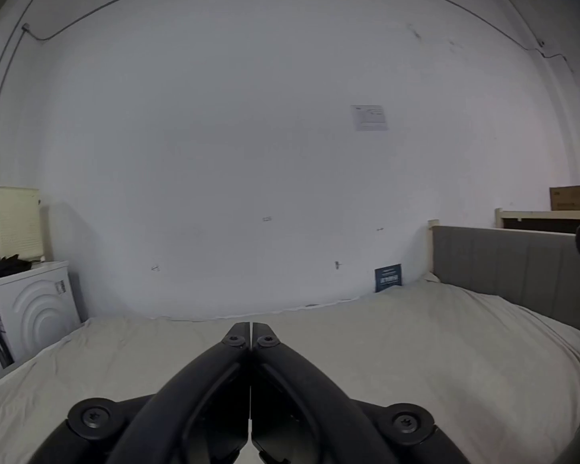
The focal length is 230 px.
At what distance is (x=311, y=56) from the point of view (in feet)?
3.623

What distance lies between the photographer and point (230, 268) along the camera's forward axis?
112.3cm

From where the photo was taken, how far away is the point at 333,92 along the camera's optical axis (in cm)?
113.7

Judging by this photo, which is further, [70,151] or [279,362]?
[70,151]

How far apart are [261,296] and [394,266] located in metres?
0.772

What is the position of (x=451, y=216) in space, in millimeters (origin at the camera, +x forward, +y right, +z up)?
(1274, 1068, 91)

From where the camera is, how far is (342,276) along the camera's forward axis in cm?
119.8

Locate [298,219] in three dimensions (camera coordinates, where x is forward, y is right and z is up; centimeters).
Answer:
(115.4, 4.2, 6.5)

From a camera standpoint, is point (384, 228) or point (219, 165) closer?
point (219, 165)

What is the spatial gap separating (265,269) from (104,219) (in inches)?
38.76

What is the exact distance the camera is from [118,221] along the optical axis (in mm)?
1032

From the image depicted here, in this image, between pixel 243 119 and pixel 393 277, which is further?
pixel 393 277

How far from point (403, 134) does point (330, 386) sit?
1.476 metres

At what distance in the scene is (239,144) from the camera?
3.579 feet

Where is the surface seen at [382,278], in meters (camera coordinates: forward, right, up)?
(1.227, 0.529, -0.265)

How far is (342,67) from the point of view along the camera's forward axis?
1.134m

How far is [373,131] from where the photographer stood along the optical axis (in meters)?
1.181

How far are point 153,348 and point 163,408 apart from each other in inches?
35.57

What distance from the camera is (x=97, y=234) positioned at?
101.9cm

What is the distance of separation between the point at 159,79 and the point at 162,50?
24.1 cm

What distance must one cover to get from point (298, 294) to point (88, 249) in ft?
4.258
